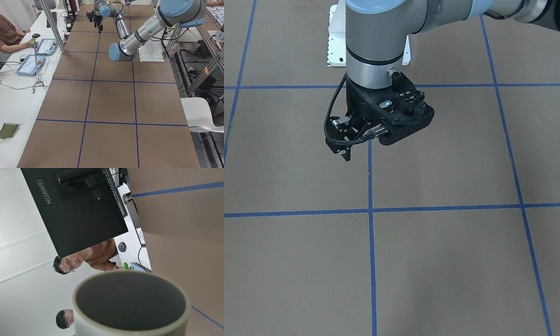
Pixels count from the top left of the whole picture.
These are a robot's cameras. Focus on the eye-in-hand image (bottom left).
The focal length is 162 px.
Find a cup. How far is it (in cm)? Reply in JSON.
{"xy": [129, 302], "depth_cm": 15.7}
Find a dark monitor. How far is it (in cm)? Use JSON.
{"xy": [81, 207], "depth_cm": 66.0}
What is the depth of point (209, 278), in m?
0.446
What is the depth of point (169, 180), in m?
0.437
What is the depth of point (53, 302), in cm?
252.5
